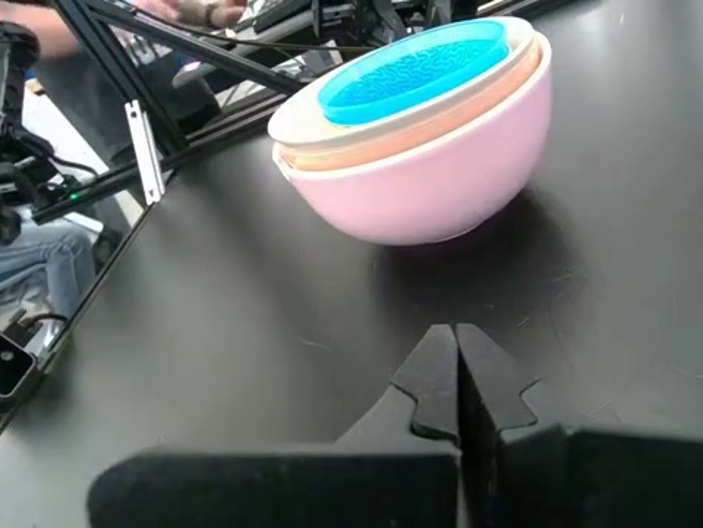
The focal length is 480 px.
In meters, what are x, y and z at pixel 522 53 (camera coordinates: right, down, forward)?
(0.097, -0.119, 0.261)

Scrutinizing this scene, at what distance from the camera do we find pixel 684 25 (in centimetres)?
46.1

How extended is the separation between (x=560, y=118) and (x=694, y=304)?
255 mm

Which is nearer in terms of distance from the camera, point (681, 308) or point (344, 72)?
point (681, 308)

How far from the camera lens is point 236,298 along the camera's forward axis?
411mm

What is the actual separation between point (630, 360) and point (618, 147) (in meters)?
0.205

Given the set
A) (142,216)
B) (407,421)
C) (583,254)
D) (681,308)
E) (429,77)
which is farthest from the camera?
(142,216)

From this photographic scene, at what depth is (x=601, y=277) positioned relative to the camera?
25.7 centimetres

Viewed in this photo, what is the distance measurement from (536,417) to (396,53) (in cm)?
36.2

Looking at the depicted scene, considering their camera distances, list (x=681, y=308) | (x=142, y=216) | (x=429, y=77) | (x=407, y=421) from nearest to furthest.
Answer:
(x=407, y=421) < (x=681, y=308) < (x=429, y=77) < (x=142, y=216)

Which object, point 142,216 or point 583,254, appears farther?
point 142,216

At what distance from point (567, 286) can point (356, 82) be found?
0.720 feet

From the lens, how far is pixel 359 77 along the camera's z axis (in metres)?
0.369

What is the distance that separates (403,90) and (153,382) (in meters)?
0.290

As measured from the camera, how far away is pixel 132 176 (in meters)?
0.771

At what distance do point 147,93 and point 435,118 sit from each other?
596mm

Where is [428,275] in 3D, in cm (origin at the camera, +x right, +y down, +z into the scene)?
(5.4, 0.8, 32.4)

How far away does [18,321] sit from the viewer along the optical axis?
459 millimetres

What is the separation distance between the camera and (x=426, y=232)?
29.8 cm

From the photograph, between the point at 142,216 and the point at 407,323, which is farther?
the point at 142,216

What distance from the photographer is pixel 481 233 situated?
33.7cm

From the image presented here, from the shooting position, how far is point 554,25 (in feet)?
2.071

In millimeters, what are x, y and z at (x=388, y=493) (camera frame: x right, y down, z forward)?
(3, 18, 38)
